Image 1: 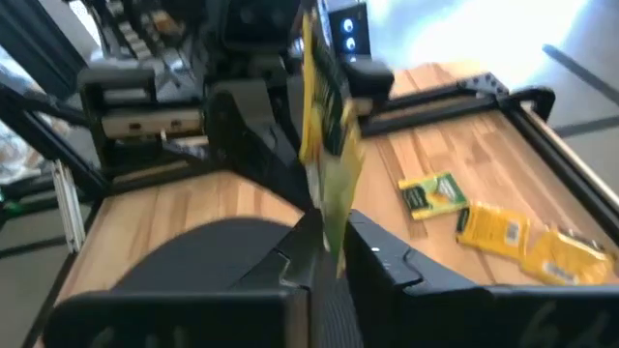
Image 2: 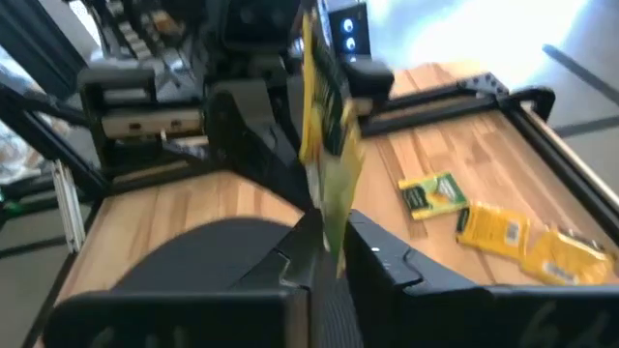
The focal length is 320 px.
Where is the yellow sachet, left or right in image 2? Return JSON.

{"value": "right"}

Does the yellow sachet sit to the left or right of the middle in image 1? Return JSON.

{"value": "right"}

